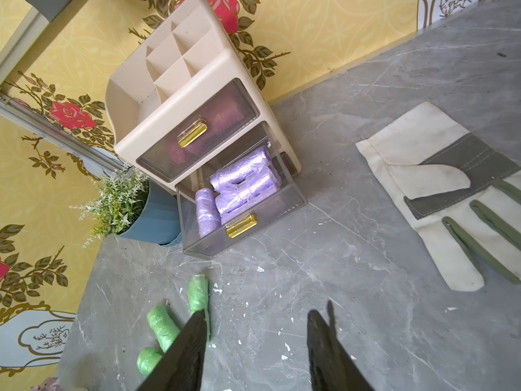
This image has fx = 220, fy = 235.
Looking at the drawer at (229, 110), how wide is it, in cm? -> The breadth of the drawer at (229, 110) is about 6 cm.
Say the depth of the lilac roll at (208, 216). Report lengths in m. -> The camera is separated from the lilac roll at (208, 216) by 0.36 m.
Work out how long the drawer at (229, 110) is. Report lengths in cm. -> Taking its longest dimension, the drawer at (229, 110) measures about 19 cm.
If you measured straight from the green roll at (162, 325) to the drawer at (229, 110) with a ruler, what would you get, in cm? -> Measured in 3D, the distance from the green roll at (162, 325) to the drawer at (229, 110) is 39 cm.
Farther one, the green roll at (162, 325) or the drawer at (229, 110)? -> Of the green roll at (162, 325) and the drawer at (229, 110), the one sitting further away is the green roll.
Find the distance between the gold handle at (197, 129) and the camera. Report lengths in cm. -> The z-distance from the camera to the gold handle at (197, 129) is 31 cm.
